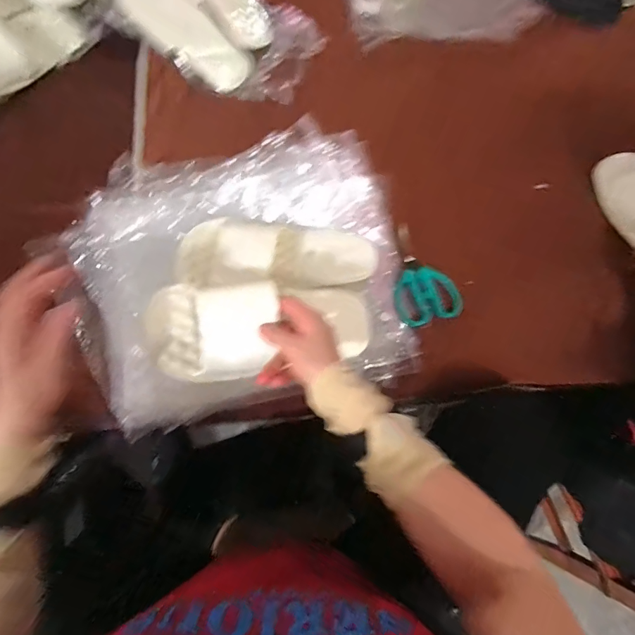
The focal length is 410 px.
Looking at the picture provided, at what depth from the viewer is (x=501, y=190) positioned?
67.5 centimetres

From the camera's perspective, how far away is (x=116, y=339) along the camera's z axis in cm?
53.2

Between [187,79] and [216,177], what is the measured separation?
0.717ft

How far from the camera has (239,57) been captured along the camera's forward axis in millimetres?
671

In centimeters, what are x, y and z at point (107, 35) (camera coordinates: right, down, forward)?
(-34.9, -46.8, 67.8)

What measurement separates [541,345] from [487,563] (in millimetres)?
403

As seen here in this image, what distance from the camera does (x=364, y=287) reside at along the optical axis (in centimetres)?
57.1

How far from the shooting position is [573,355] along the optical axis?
1.987 ft

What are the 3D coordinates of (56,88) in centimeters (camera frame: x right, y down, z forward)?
(-43.8, -38.5, 68.6)

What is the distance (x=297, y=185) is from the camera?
58.5 centimetres

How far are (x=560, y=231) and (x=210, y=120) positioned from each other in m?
0.589

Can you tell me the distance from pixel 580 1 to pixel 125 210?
89.0cm

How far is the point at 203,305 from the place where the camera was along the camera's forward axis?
445mm

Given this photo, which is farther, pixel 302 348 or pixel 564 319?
pixel 564 319

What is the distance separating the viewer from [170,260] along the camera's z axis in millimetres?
567

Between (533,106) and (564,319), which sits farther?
(533,106)

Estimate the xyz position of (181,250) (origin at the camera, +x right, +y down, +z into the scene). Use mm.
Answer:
(-190, -93, 572)

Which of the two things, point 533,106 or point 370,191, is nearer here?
point 370,191

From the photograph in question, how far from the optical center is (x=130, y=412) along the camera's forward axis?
517 mm

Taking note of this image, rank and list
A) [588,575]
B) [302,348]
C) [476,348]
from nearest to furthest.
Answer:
[302,348]
[476,348]
[588,575]

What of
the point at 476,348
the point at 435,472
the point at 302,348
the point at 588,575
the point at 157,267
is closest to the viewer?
the point at 435,472

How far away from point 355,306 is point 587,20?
731 millimetres

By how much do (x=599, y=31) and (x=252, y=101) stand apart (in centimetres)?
66.1
